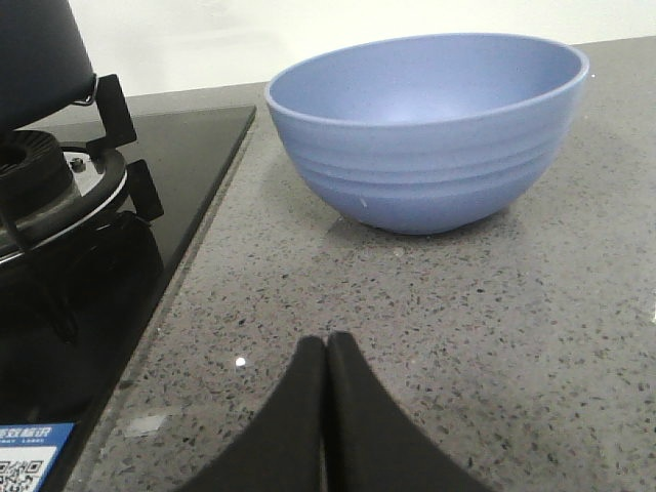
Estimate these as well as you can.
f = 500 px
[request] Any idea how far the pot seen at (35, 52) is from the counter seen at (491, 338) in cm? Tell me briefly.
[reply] Just about 27.2 cm.
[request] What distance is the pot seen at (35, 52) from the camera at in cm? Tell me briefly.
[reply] Somewhere near 27.3 cm.
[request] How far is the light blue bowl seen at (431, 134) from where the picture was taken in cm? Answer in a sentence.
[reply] That's 18.2 cm.
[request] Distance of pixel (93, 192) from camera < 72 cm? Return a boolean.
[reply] True
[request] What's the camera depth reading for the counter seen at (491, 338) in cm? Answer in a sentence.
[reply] The counter seen at (491, 338) sits about 18.8 cm away.
